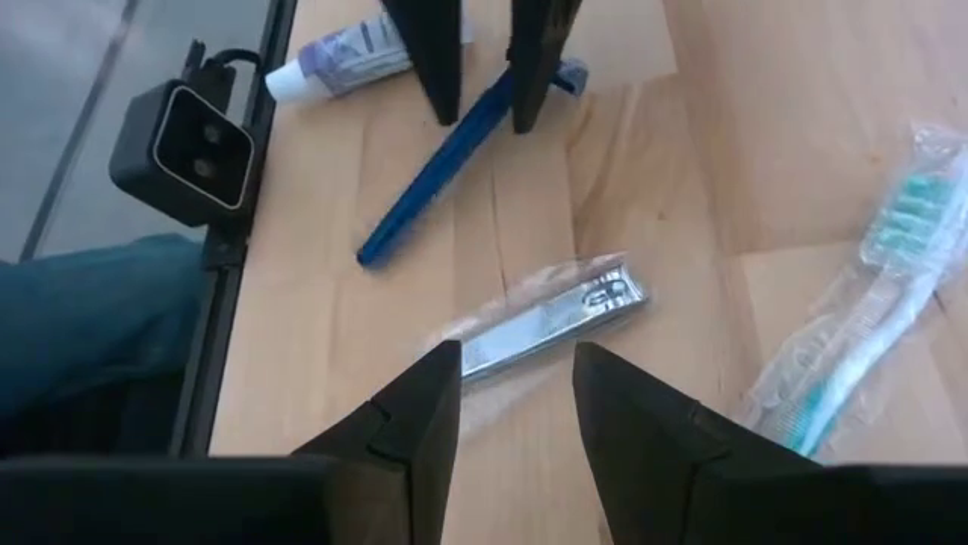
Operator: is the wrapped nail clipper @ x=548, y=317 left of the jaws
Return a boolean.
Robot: false
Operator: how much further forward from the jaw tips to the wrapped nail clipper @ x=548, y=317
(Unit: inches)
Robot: 2.1 in or so.
